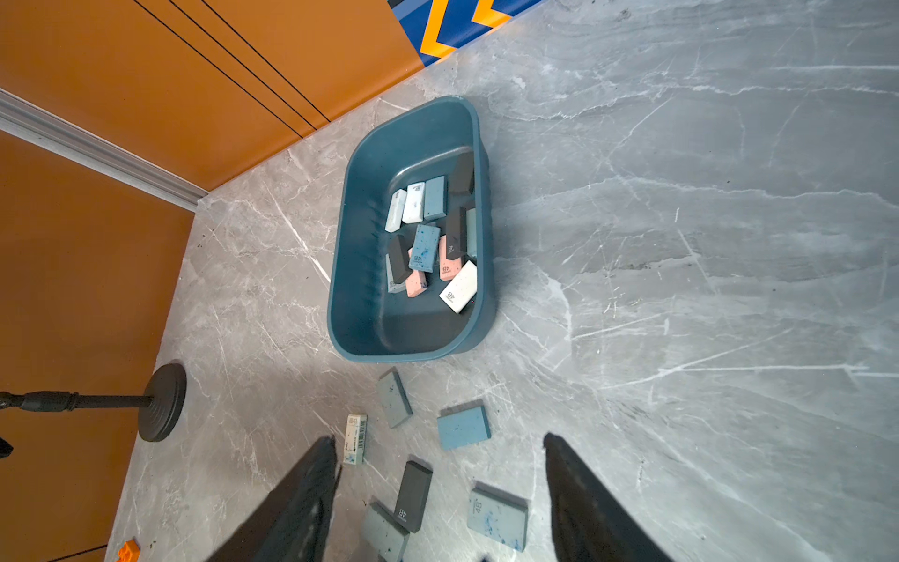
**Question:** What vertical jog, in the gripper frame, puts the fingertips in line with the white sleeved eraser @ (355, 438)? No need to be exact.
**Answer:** Go 8 inches down.

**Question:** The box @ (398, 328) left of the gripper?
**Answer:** Yes.

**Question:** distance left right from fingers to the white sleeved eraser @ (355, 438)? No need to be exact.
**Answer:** Best guess: 3 inches to the left.

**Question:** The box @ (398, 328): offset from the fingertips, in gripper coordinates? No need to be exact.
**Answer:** Go 2 inches to the left, 4 inches down and 9 inches forward.

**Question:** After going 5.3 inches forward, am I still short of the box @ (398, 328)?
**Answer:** Yes.

